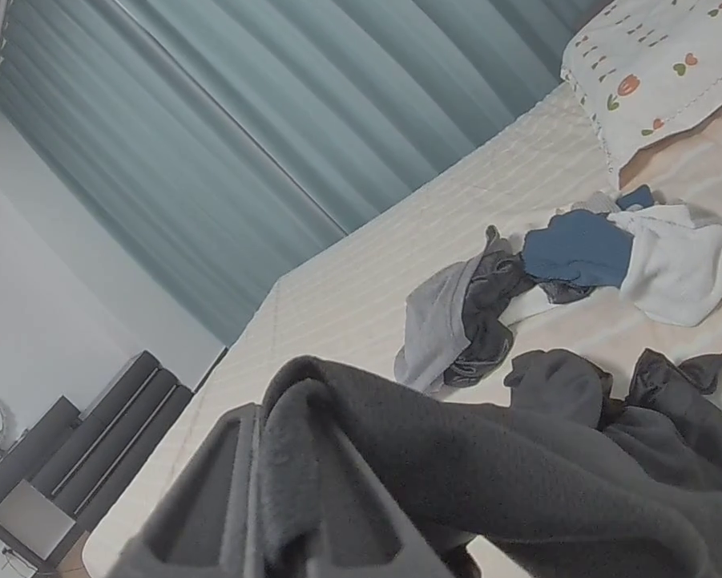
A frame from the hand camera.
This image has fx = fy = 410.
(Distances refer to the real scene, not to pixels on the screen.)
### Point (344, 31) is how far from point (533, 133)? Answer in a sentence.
I get 0.9 m.

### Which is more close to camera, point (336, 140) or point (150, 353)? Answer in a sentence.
I'd say point (336, 140).

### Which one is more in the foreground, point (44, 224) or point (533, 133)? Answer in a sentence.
Point (533, 133) is closer.

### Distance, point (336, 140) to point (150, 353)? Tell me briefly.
~2.1 m

